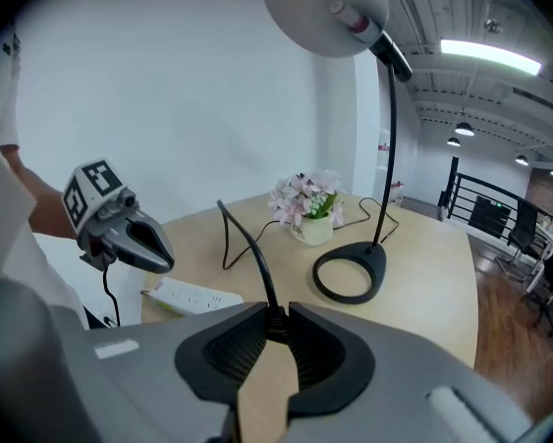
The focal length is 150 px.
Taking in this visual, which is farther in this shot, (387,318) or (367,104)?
(367,104)

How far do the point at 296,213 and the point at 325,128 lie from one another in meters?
1.064

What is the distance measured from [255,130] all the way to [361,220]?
0.690 metres

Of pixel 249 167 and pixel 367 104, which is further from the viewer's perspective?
pixel 367 104

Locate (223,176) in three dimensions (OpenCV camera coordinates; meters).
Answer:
(-0.267, -0.230, 0.714)

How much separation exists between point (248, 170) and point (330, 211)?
1.908ft

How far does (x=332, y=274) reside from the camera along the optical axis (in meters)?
0.294

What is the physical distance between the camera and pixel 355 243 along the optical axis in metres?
0.357

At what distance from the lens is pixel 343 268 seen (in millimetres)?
306

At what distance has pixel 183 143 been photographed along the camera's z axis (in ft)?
1.837

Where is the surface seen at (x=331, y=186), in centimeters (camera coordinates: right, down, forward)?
(12.2, -8.0, 31.6)

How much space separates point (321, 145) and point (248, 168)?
65.0 centimetres

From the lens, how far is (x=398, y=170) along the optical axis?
230.4 cm

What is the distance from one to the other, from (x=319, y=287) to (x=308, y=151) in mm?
987

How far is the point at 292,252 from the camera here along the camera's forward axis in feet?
1.232

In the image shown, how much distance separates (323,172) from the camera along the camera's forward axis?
1.067ft

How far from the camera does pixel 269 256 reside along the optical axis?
368 mm

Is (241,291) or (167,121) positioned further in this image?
(167,121)

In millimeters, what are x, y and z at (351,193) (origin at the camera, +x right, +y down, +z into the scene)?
(588, -230, 1095)

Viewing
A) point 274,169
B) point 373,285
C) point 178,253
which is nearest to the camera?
point 373,285

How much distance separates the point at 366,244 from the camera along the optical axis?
13.65 inches

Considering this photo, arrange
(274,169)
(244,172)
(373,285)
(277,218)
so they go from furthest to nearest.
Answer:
(274,169) > (244,172) > (277,218) > (373,285)

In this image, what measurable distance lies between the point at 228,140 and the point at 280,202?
54.4cm
